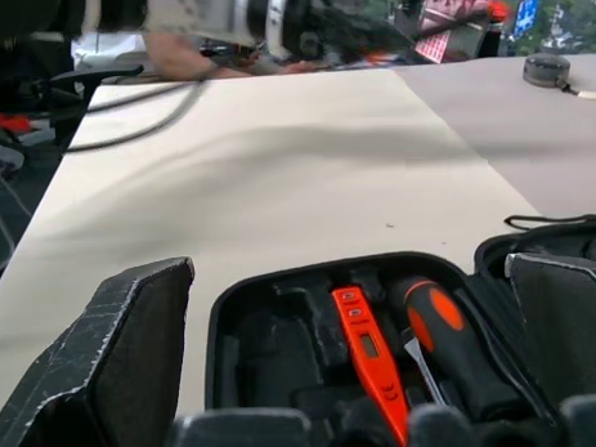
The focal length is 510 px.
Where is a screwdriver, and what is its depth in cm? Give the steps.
Pixel: (444, 332)
Edges: (435, 364), (475, 336)
Apparent span = √((475 − 435)² + (364 − 336)²) = 49 px
Real span ≈ 2.4 cm
Depth = focal length × real span / apparent span = 510 × 2.4 / 49 = 25.0 cm
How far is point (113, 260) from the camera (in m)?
0.358
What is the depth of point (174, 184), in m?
0.440
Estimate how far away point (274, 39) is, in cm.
40.3
